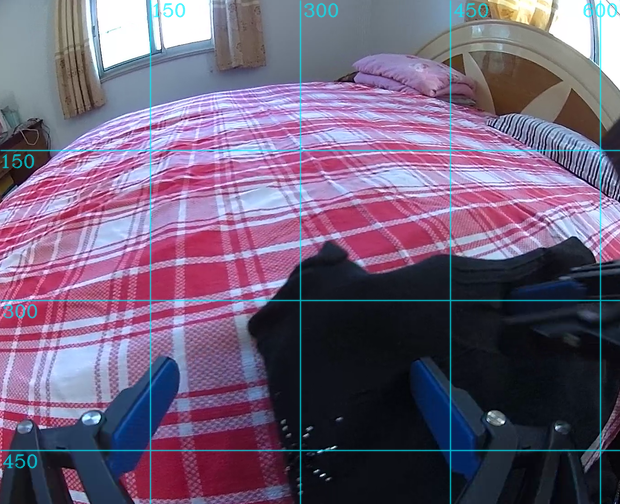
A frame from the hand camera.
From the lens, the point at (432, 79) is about 90.8 centimeters away.
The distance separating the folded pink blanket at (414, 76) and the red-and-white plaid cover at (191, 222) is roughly 115.6 centimeters.
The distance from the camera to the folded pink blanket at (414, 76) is 94.4 centimeters.
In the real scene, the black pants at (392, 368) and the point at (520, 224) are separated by 24.5 centimeters, point to point.
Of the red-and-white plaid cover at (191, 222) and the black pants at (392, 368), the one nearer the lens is the black pants.
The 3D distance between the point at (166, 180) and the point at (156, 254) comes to 14.9 centimeters.
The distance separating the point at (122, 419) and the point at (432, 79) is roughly 127.9 centimeters.
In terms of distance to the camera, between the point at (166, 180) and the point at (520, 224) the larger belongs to the point at (166, 180).
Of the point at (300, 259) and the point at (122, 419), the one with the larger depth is the point at (300, 259).
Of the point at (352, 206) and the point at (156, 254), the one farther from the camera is the point at (352, 206).
